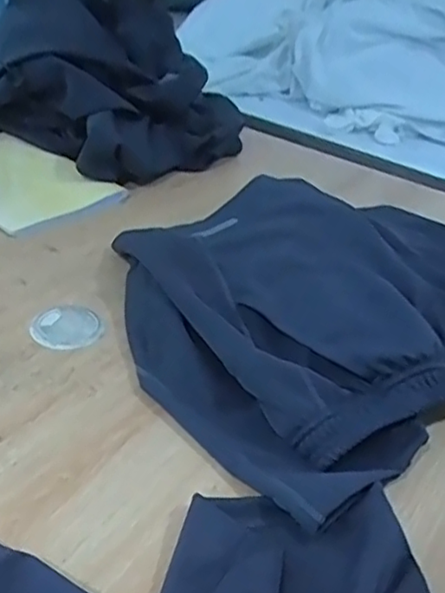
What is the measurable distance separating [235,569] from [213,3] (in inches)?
56.77

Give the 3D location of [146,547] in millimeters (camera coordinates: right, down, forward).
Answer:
(-50, 166, 416)

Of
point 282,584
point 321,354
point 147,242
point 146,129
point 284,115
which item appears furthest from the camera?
point 284,115

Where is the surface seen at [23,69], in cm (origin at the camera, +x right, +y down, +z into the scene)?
(-26.0, -29.5, 85.5)

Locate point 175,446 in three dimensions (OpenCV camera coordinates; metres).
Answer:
(-0.037, 0.116, 0.492)

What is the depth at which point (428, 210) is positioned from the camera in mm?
977

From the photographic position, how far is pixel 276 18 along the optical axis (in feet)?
4.44

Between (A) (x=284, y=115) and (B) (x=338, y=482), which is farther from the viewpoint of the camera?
(A) (x=284, y=115)

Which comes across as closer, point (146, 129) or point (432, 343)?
point (432, 343)

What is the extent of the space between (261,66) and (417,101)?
32.8 cm

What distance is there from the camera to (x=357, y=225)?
2.209 ft

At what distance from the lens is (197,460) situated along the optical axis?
482 millimetres

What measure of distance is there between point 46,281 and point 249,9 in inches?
38.98

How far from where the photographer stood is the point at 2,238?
718 mm

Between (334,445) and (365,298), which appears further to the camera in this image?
(365,298)

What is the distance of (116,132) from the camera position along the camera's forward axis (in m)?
0.84

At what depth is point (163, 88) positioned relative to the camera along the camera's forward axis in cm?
90.5

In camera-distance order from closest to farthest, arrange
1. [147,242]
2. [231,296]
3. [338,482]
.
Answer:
1. [338,482]
2. [231,296]
3. [147,242]

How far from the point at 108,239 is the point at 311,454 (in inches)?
14.76

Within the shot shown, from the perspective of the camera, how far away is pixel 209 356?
0.53 meters

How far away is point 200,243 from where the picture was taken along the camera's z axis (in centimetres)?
64.9

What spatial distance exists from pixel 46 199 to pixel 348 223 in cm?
37.2

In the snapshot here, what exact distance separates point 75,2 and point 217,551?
813 mm
